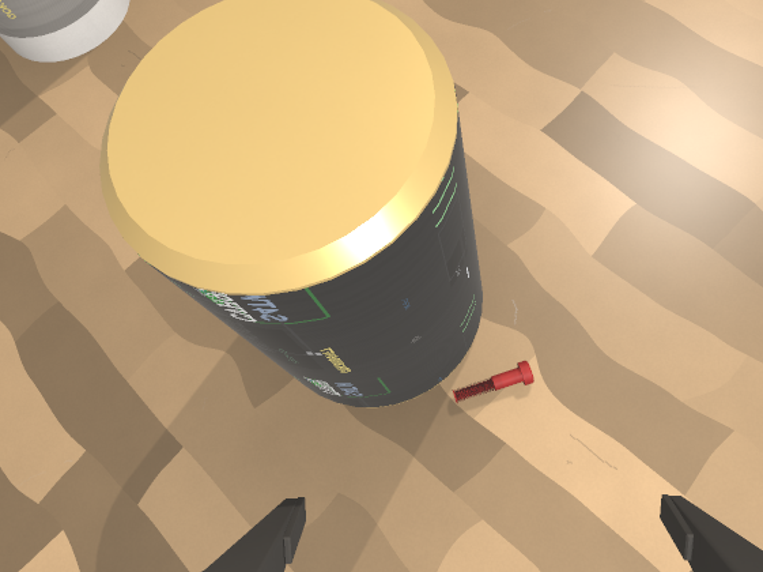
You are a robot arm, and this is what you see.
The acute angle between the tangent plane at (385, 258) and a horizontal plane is 90 degrees.
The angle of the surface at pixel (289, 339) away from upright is 0 degrees.
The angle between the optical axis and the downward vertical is 25 degrees.
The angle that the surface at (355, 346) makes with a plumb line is 0 degrees.
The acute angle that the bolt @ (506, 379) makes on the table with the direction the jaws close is 17 degrees.
